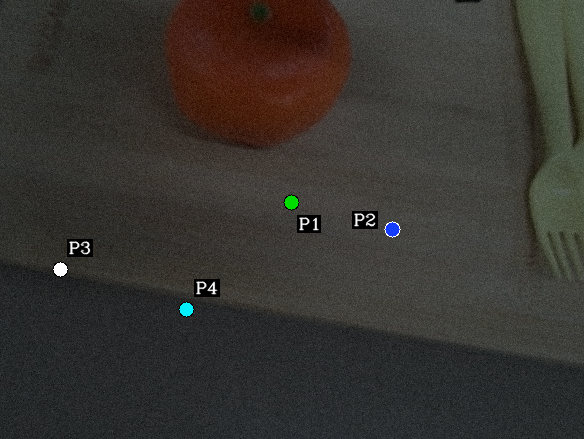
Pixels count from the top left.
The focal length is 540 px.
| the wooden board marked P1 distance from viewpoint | 23.7 cm. |
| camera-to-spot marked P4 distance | 23.3 cm. |
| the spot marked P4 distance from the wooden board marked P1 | 6.5 cm. |
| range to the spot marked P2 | 24.1 cm. |
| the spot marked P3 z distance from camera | 21.8 cm. |
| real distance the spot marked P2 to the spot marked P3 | 14.2 cm. |
